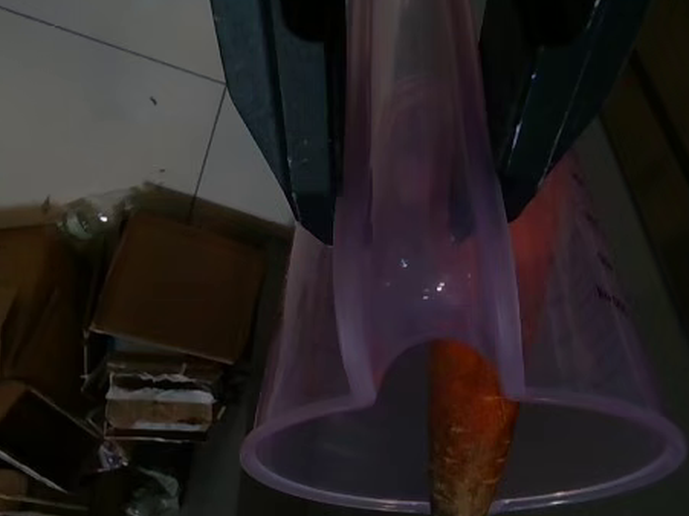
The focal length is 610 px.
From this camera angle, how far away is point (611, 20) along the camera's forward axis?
0.067 meters

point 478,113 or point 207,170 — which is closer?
point 478,113

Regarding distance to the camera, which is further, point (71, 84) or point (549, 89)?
point (71, 84)

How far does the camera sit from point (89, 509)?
1.101 m

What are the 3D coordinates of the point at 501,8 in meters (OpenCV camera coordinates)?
(0.020, -0.031, 0.078)

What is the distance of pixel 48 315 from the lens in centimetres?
94.9

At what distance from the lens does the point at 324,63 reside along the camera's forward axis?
70 mm

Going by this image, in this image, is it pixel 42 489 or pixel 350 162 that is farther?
pixel 42 489

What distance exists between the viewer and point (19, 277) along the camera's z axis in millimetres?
968

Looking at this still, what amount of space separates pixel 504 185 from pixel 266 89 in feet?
0.113

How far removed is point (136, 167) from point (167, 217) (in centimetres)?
9.0

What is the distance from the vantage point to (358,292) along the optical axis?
0.284 ft

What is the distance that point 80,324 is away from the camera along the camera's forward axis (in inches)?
38.82

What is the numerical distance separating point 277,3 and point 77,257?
1.075 metres

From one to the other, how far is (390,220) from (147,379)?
876 millimetres

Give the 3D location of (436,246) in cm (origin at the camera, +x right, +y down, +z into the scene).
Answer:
(1.3, -0.2, 8.6)

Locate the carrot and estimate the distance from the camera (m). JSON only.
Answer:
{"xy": [471, 432], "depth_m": 0.117}

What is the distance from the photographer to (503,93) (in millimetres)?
80
